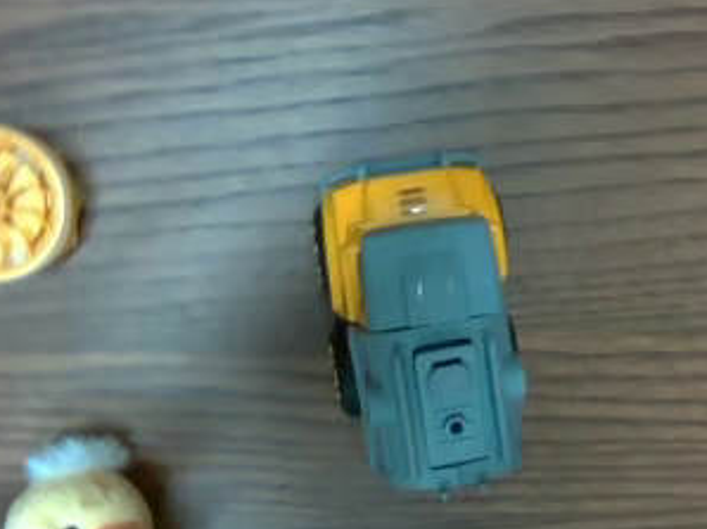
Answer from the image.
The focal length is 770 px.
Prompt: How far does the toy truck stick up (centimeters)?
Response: 7.2 centimeters

